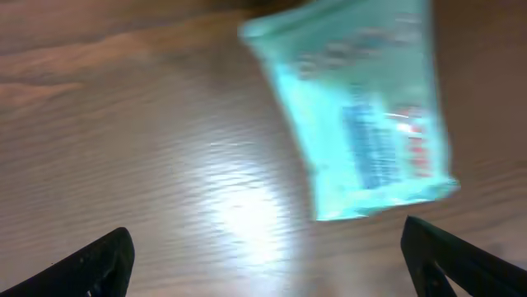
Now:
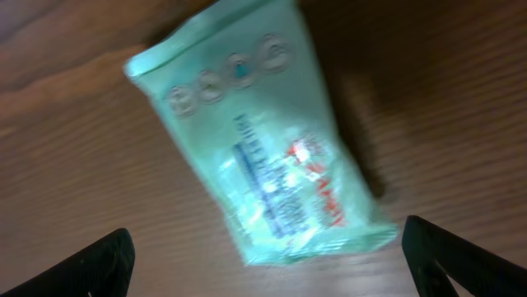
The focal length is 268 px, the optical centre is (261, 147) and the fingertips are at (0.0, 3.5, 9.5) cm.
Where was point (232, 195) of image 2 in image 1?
[327, 153]
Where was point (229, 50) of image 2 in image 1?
[362, 23]
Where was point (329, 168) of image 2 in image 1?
[428, 129]
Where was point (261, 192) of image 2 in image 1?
[360, 149]
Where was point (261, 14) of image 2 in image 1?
out of view
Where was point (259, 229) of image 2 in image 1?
[347, 184]
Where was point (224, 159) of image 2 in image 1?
[330, 119]
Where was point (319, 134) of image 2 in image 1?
[423, 103]
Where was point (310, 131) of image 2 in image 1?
[418, 99]
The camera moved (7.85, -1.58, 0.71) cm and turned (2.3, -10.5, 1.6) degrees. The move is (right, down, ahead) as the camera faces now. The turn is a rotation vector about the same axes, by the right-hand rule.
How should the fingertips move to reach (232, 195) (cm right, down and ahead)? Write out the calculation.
Same point in image 1: (327, 153)
Lens distortion: small
Without the rotation = (327, 153) rotated by (-2.3, 10.5, -1.6) degrees = (383, 162)
Disparity in x = 383 - 232 = 151 px
Pixels from centre = 383 - 261 = 122 px
Depth = (focal length × move right - pixels from centre × move ahead) / disparity = (268 × 7.85 - 122 × 0.71) / 151 = (2103.8 - 86.62) / 151 = 2017.18 / 151 = 13.4 cm
Right of the camera = (x - centre x) × depth / focal length = (232 - 261) × 13.4 / 268 = -1.5 cm
Down from the camera = (y - centre y) × depth / focal length = (195 - 147) × 13.4 / 268 = 2.4 cm
Offset = (right, down, depth) - fingertips = (-1.5, 2.4, 13.4) - (0.0, 3.5, 9.5) = (-1.5, -1.1, 3.9) cm
Between the fingers? no
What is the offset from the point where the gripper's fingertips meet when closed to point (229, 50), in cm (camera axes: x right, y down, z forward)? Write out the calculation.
Same point in image 1: (362, 23)
Lens distortion: small
Without the rotation = (362, 23) rotated by (-2.3, 10.5, -1.6) degrees = (417, 22)
Disparity in x = 417 - 229 = 188 px
Pixels from centre = 417 - 261 = 156 px
Depth = (focal length × move right - pixels from centre × move ahead) / disparity = (268 × 7.85 - 156 × 0.71) / 188 = (2103.8 - 110.76) / 188 = 1993.04 / 188 = 10.6 cm
Right of the camera = (x - centre x) × depth / focal length = (229 - 261) × 10.6 / 268 = -1.3 cm
Down from the camera = (y - centre y) × depth / focal length = (50 - 147) × 10.6 / 268 = -3.8 cm
Offset = (right, down, depth) - fingertips = (-1.3, -3.8, 10.6) - (0.0, 3.5, 9.5) = (-1.3, -7.3, 1.1) cm
Between the fingers? no
